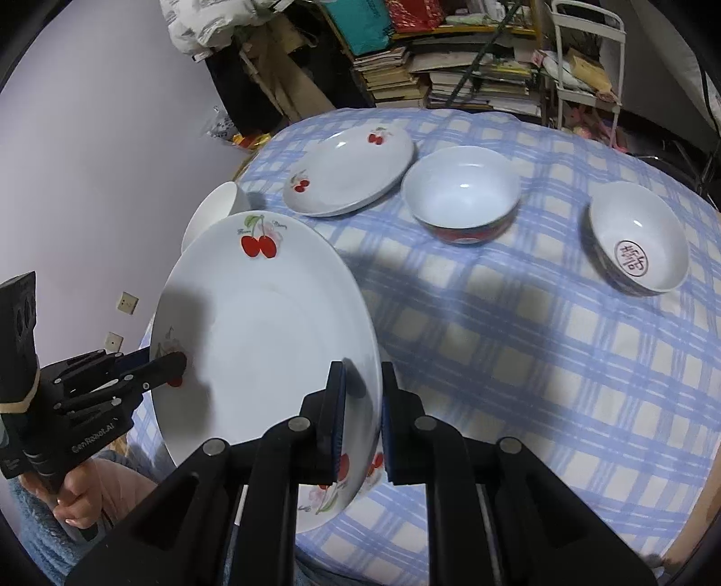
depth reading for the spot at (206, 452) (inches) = 2.5
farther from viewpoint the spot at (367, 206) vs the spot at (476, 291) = spot at (367, 206)
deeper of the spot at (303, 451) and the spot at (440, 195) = spot at (440, 195)
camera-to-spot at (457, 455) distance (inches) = 2.5
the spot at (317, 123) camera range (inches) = 18.4
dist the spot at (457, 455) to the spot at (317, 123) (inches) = 22.5
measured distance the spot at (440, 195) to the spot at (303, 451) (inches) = 10.8
